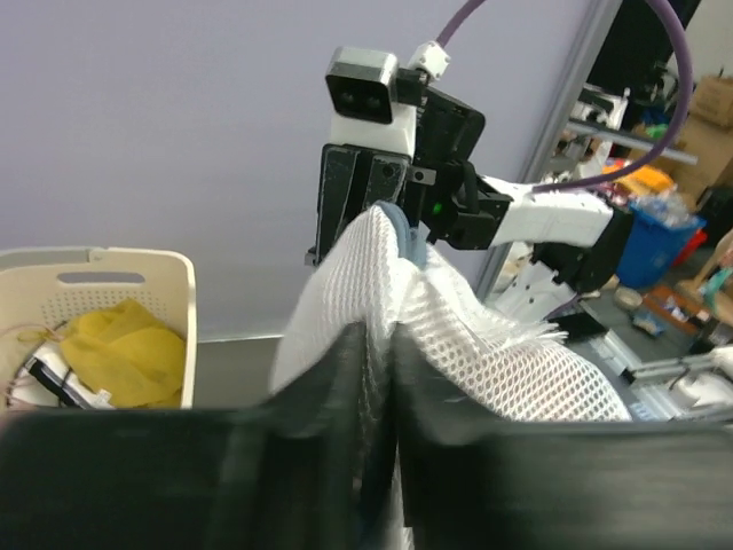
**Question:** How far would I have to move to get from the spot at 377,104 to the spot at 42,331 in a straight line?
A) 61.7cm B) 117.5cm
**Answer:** A

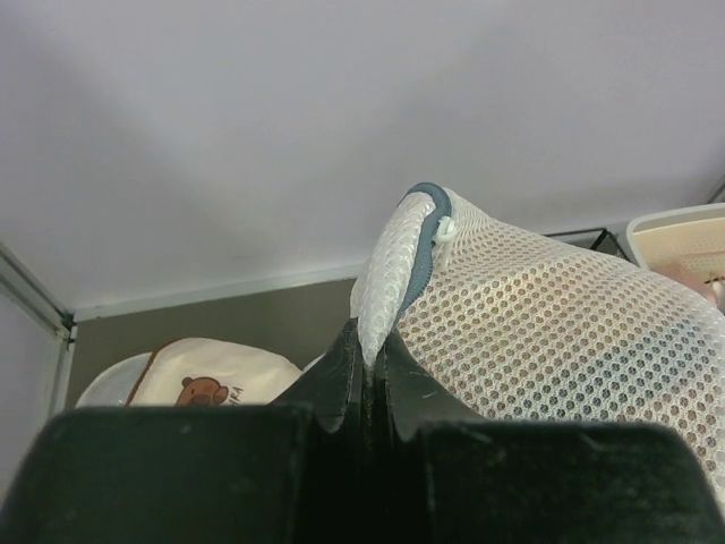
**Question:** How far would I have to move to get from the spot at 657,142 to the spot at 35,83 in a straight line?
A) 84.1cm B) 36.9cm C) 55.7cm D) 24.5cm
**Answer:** A

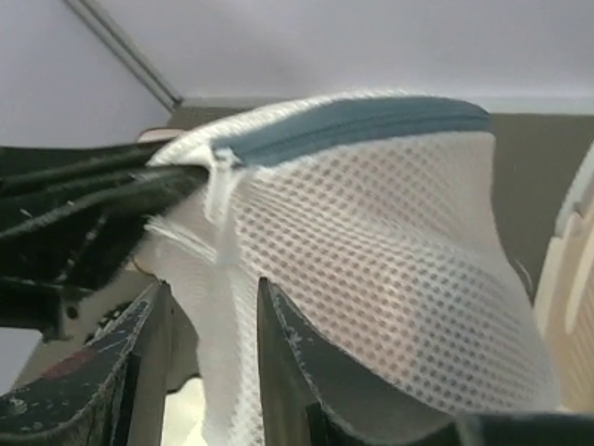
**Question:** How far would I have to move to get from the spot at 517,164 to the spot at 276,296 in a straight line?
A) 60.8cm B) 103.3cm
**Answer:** A

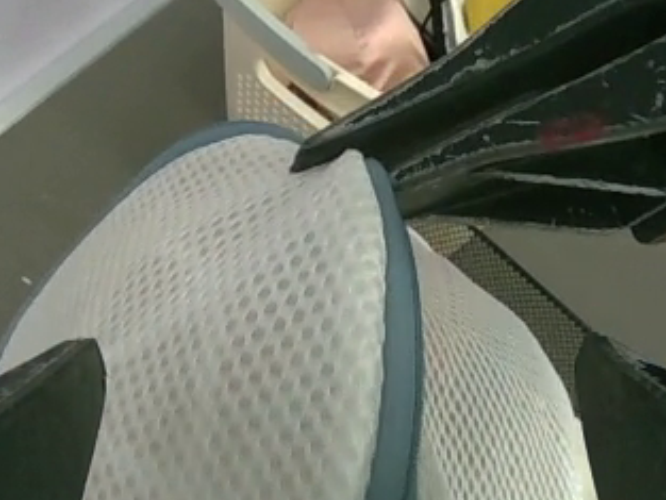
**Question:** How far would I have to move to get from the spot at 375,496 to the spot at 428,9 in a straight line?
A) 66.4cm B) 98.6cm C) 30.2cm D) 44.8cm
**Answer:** A

